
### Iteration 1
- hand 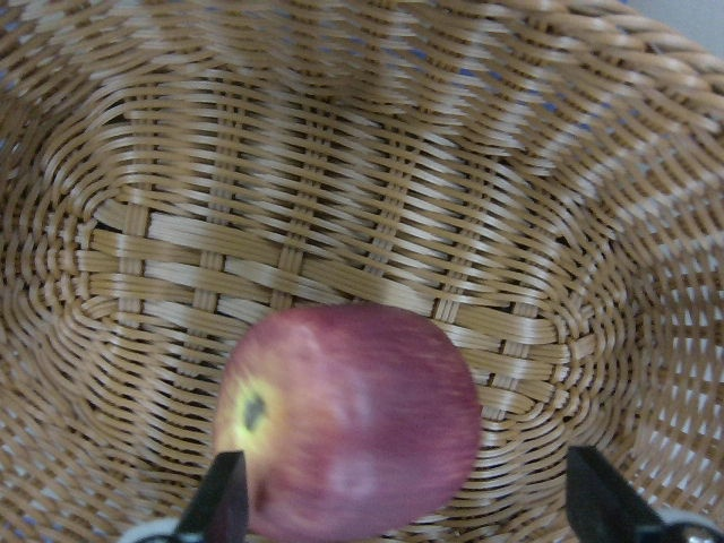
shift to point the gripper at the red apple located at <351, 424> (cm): 1.6 left; 1.3 up

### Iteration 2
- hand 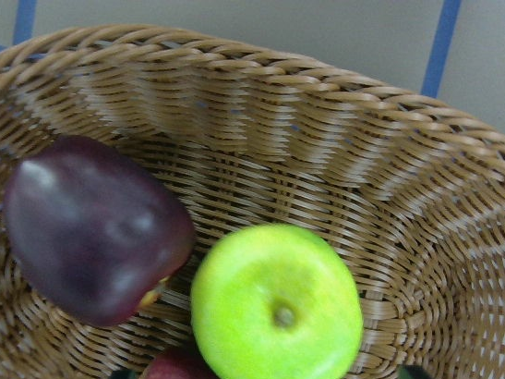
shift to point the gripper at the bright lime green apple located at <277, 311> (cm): 0.8 right; 1.4 up
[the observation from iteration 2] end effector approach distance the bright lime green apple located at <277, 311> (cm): 3.4
